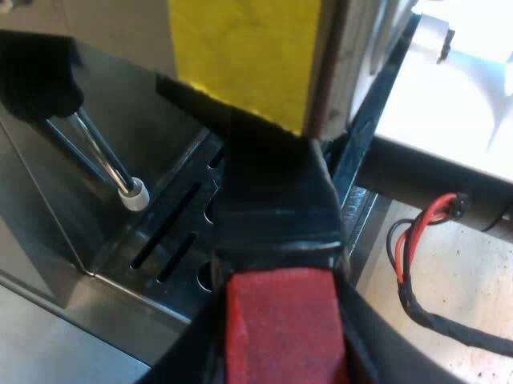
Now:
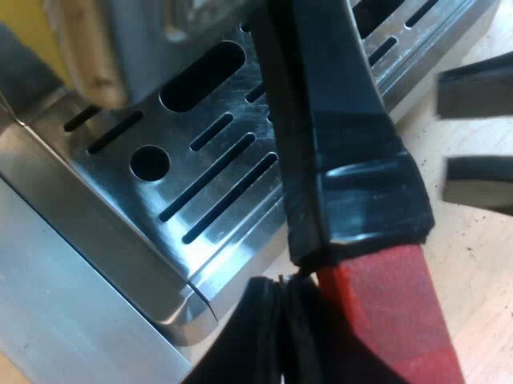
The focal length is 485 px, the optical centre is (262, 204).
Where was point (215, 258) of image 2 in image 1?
hidden
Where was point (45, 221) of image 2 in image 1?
[133, 358]
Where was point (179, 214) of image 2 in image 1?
hidden
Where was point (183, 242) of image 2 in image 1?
hidden
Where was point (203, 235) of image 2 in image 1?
hidden
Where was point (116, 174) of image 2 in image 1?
[189, 294]
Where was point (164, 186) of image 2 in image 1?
hidden
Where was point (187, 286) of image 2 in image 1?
hidden
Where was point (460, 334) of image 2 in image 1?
out of view
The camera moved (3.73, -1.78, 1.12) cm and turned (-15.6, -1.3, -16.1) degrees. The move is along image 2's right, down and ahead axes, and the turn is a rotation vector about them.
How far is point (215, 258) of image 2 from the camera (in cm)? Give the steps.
Match in image 1: hidden, so can't triangulate
Estimated depth ≈ 22.7 cm
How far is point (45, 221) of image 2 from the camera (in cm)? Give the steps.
Match in image 1: (133, 358)
Lens distortion: small
Corrected for the turn = (133, 358) rotated by (15.6, 1.3, 16.1) degrees = (131, 184)
Parallax in x = 131 - 45 = 86 px
Pixels from centre = 131 - 262 = -131 px
Depth = (focal length * move right - pixels from centre * move ahead) / parallax = (485 * 3.73 - (-131) * 1.12) / 86 = (1809.05 - (-146.72)) / 86 = 1955.77 / 86 = 22.7 cm
